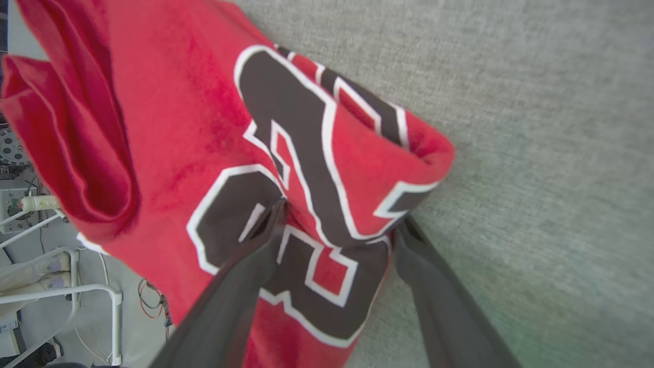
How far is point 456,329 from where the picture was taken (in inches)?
2.33

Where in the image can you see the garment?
[168, 101]
